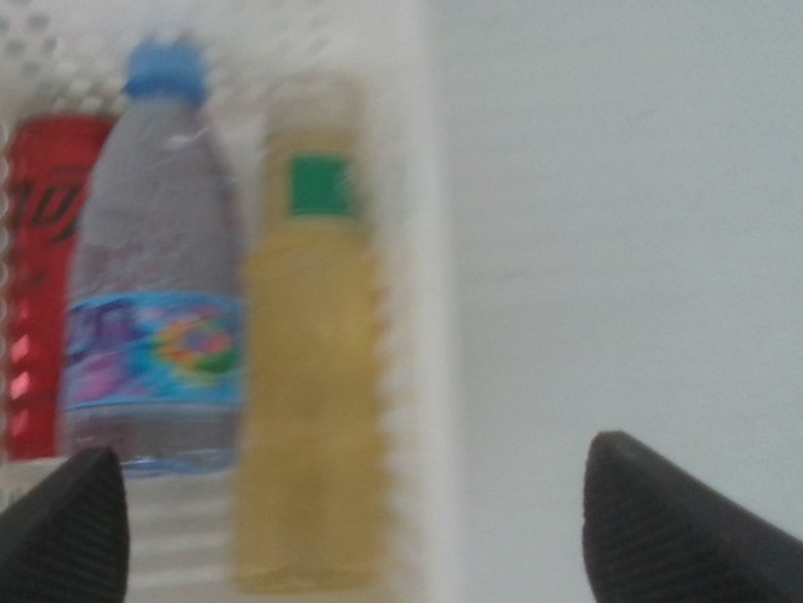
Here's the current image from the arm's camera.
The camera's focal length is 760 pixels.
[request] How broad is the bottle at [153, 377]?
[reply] Approximately 0.059 m
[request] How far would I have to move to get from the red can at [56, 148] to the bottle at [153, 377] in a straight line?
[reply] Approximately 0.130 m
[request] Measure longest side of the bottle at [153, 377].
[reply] Approximately 0.167 m
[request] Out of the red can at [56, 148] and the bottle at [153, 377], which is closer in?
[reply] The bottle
